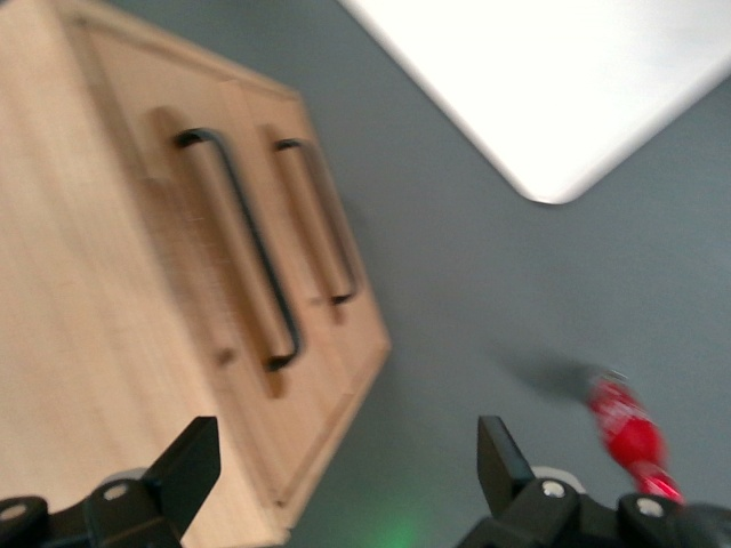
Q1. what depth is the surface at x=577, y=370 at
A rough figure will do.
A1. 0.54 m

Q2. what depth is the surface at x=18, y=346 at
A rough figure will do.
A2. 0.25 m

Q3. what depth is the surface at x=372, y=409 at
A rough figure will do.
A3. 0.62 m

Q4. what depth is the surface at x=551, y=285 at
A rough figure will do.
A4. 0.52 m

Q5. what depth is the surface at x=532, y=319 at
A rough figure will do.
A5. 0.54 m

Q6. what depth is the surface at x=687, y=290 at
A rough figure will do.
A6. 0.49 m

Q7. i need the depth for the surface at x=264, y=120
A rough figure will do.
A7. 0.43 m

